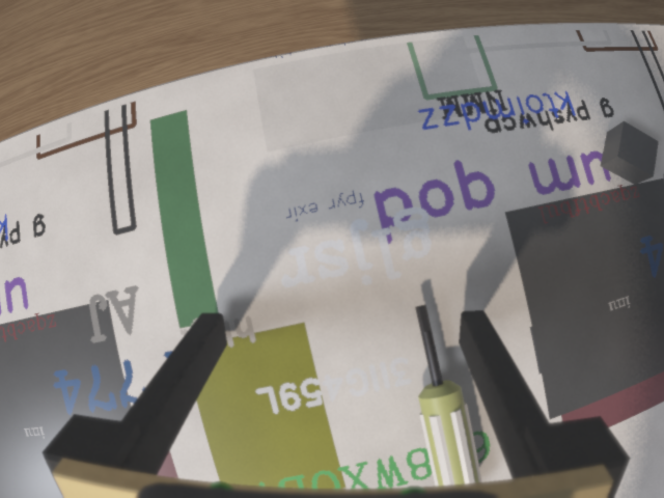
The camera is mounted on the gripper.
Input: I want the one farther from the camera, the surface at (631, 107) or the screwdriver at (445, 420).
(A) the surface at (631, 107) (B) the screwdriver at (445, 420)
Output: (A)
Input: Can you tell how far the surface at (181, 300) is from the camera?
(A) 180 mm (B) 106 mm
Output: (A)
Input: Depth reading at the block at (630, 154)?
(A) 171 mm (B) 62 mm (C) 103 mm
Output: (A)
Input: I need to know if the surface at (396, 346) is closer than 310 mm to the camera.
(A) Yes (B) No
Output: (A)
